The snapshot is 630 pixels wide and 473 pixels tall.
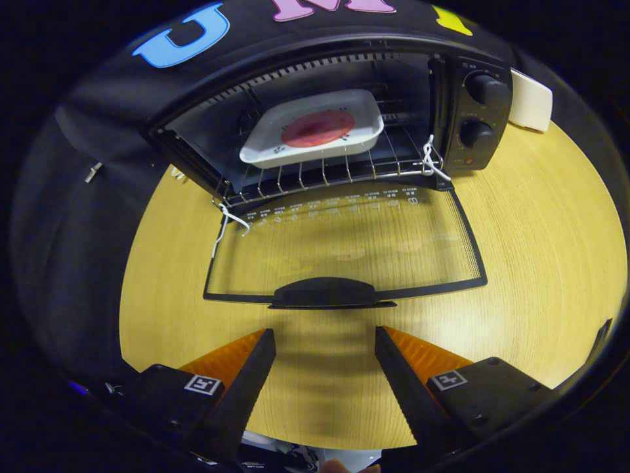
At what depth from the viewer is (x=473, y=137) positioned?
5.19 inches

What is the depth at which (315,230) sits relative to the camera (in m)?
0.25

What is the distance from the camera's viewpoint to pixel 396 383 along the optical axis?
80 mm

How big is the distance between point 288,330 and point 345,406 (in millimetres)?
116

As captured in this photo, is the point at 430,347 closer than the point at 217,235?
Yes

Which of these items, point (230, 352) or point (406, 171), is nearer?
point (230, 352)

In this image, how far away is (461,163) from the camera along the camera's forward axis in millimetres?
178

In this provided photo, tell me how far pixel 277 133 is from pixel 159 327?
0.42m

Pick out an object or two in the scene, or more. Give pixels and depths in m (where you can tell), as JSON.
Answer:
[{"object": "toaster oven door", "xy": [346, 246], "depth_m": 0.226}, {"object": "wire rack", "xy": [319, 172]}, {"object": "black toaster oven", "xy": [319, 112], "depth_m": 0.210}, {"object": "bench", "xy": [543, 263]}]

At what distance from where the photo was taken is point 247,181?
0.27m

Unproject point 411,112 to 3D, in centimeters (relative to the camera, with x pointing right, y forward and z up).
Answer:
(10.6, 18.8, 16.5)

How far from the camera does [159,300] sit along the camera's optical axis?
0.31m

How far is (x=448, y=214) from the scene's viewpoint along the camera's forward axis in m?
0.20

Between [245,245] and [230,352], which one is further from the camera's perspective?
[245,245]

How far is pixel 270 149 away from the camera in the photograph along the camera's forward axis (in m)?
0.20

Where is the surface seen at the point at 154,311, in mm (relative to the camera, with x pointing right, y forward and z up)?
(-316, 308, -160)

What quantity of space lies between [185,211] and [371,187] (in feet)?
1.11

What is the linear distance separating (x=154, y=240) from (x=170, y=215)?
0.258 feet
